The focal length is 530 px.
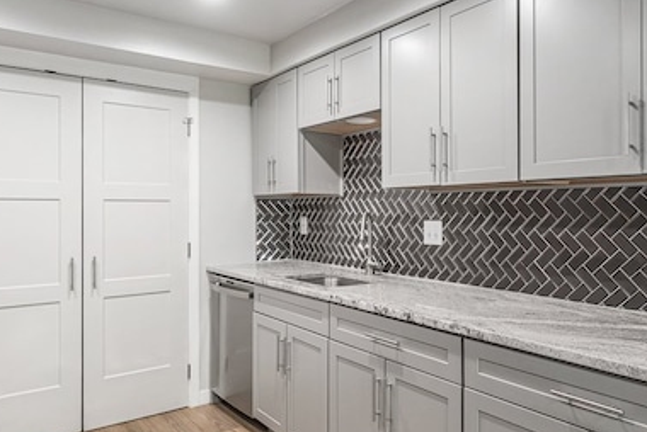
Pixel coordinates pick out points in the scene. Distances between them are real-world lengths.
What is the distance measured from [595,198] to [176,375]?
2848 millimetres

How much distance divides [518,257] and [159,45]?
239 centimetres

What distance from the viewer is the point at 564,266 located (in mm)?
2207

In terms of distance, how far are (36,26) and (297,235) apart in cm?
212

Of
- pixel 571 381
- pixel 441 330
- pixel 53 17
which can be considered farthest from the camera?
pixel 53 17

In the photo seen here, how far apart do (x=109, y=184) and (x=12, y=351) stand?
3.65 ft

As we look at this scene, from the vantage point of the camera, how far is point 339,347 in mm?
2440

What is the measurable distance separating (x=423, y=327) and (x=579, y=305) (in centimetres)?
69

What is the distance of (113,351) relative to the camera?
11.3ft

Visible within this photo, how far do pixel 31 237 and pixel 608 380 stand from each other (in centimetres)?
309

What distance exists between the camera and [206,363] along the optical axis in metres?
3.78

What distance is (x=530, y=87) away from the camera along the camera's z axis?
79.5 inches

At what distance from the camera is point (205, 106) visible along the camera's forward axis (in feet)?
12.5

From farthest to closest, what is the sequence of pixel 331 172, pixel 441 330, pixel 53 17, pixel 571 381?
1. pixel 331 172
2. pixel 53 17
3. pixel 441 330
4. pixel 571 381

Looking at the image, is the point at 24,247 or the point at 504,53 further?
the point at 24,247

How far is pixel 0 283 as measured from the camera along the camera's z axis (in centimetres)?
312

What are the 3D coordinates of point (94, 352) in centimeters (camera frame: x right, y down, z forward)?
(-142, 86, 337)

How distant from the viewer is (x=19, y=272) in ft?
10.4

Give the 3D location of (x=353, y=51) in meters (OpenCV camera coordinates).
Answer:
(0.17, -0.90, 2.97)

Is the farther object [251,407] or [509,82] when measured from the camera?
[251,407]

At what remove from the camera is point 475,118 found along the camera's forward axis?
224 centimetres

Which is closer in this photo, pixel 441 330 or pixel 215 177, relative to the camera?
pixel 441 330

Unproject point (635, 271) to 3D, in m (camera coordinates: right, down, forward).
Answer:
(1.20, 0.21, 1.96)
